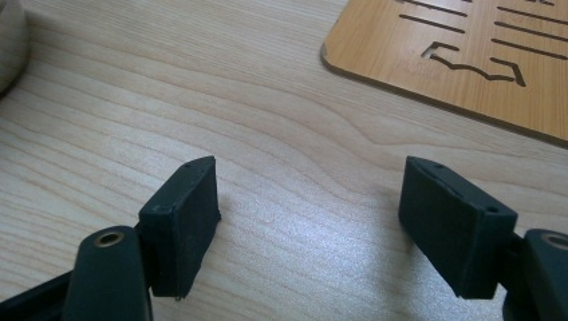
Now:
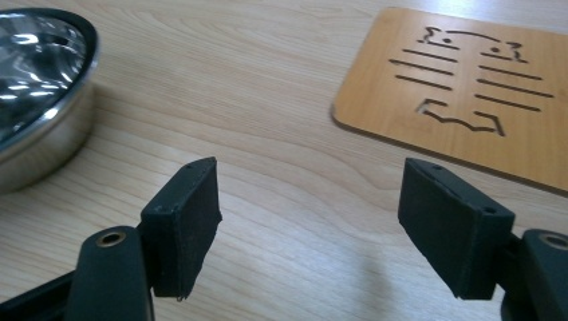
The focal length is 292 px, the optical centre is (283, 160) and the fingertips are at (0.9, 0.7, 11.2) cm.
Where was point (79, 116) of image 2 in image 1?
[7, 49]
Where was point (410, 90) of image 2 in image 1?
[416, 31]
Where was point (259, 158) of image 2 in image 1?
[232, 105]
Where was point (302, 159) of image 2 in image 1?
[284, 107]
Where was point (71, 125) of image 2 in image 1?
out of view
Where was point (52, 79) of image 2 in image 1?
out of view
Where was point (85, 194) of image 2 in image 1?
[13, 143]
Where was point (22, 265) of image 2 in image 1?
out of view
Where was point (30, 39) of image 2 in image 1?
out of view
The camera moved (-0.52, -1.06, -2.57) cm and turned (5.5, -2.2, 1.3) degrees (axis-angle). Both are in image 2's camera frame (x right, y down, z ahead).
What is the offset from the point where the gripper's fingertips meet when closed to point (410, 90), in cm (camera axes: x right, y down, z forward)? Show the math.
Same point in image 1: (416, 31)
Lens distortion: small
Without the rotation = (416, 31) rotated by (-5.5, 2.2, -1.3) degrees = (422, 58)
Shift in y = 58 - 90 = -32 px
Pixels from centre = 58 - 160 = -102 px
Depth = (focal length * move down - pixels from centre * move ahead) / shift = (292 * (-1.06) - (-102) * (-2.57)) / (-32) = (-309.52 - 262.14) / (-32) = -571.66 / (-32) = 17.9 cm
Right of the camera = (x - centre x) * depth / focal length = (410 - 283) * 17.9 / 292 = 7.8 cm
Down from the camera = (y - centre y) * depth / focal length = (90 - 160) * 17.9 / 292 = -4.3 cm
From the fingertips = (right, down, depth) - fingertips = (7.8, -4.3, 17.9) - (0.9, 0.7, 11.2) = (6.9, -5.0, 6.7) cm
Would closing now pinch that exact spot? no
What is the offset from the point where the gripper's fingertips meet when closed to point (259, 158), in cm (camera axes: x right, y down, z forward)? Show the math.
Same point in image 1: (232, 105)
Lens distortion: small
Without the rotation = (232, 105) rotated by (-5.5, 2.2, -1.3) degrees = (243, 135)
Shift in y = 135 - 158 = -23 px
Pixels from centre = 135 - 160 = -25 px
Depth = (focal length * move down - pixels from centre * move ahead) / shift = (292 * (-1.06) - (-25) * (-2.57)) / (-23) = (-309.52 - 64.25) / (-23) = -373.77 / (-23) = 16.3 cm
Right of the camera = (x - centre x) * depth / focal length = (259 - 283) * 16.3 / 292 = -1.3 cm
Down from the camera = (y - centre y) * depth / focal length = (158 - 160) * 16.3 / 292 = -0.1 cm
From the fingertips = (right, down, depth) - fingertips = (-1.3, -0.1, 16.3) - (0.9, 0.7, 11.2) = (-2.2, -0.8, 5.1) cm
Would closing now pinch that exact spot? no
